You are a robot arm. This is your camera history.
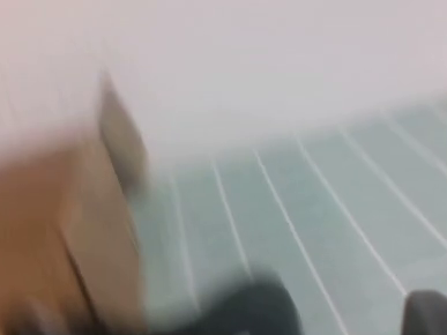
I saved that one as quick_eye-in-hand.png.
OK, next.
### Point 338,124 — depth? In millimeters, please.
755mm

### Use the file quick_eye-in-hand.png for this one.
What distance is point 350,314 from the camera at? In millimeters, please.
463mm

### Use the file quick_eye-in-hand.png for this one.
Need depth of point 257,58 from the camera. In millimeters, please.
705mm

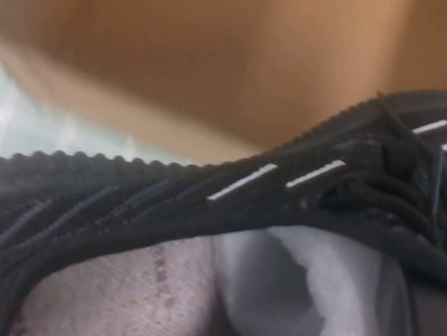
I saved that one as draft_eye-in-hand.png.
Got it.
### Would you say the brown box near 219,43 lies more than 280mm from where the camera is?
Yes

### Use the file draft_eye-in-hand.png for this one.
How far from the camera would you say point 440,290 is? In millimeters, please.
90mm

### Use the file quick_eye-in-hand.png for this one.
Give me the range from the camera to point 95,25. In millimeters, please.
655mm

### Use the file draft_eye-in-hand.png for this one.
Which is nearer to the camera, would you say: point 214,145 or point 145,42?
Point 214,145

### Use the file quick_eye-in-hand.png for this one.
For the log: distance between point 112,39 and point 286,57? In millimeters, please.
173mm

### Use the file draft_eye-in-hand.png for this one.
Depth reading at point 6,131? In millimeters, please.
407mm

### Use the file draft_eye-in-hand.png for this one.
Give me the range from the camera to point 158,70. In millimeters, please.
411mm

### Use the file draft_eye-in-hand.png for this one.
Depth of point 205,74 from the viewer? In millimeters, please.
412mm

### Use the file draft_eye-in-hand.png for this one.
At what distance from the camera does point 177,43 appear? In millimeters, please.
416mm

